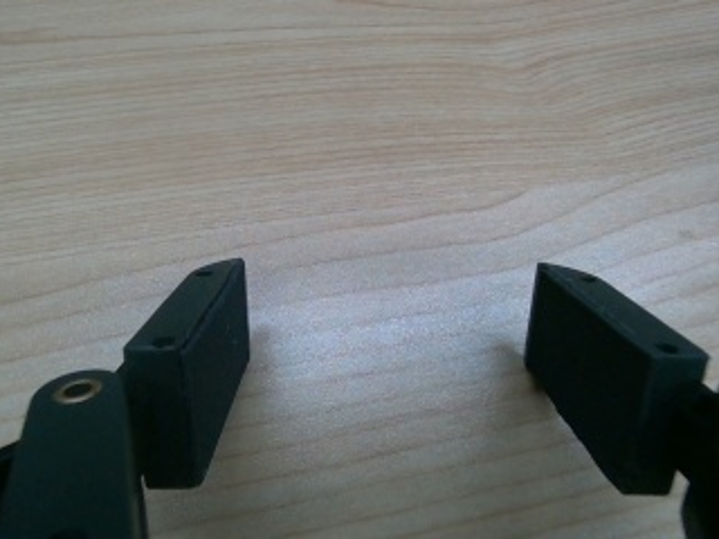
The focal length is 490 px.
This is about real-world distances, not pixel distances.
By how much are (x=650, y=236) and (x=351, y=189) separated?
7.9cm

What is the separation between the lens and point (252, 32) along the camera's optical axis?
16.4 centimetres

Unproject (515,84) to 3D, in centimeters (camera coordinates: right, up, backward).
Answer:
(4.9, 5.9, -15.6)

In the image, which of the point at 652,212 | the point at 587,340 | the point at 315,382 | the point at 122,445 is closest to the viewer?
the point at 122,445

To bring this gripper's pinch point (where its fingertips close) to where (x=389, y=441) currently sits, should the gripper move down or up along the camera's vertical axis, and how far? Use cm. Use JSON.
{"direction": "down", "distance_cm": 2.8}

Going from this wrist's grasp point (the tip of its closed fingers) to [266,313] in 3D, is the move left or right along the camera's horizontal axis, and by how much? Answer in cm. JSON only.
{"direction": "left", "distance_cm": 2.7}

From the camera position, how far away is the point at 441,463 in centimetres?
9.9

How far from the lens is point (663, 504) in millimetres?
89

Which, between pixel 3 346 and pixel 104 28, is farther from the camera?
pixel 104 28

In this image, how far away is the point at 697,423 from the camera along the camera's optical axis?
65 mm

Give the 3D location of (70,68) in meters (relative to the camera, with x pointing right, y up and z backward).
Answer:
(-0.092, 0.064, -0.152)

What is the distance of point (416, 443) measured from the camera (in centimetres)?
10.1

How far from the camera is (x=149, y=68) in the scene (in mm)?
153

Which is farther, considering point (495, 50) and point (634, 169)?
point (495, 50)

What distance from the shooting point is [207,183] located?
13.2 cm

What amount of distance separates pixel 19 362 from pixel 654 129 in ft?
0.594

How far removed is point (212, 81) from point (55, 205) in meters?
0.060

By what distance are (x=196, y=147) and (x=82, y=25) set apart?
0.073 meters

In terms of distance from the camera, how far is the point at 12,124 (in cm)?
13.9

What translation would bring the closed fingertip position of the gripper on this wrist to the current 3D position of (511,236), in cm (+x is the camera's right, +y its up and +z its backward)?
(3.4, 1.6, -1.3)

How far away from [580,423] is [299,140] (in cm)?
10.2

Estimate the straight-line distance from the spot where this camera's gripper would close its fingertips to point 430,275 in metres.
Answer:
0.015

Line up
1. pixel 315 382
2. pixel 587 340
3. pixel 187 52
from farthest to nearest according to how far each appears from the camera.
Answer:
pixel 187 52
pixel 315 382
pixel 587 340

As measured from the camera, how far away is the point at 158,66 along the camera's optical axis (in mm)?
154

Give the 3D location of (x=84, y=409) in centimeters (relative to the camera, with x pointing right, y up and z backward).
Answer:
(-3.4, -1.7, -5.9)

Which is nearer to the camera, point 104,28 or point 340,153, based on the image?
point 340,153

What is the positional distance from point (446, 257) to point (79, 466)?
0.303 ft
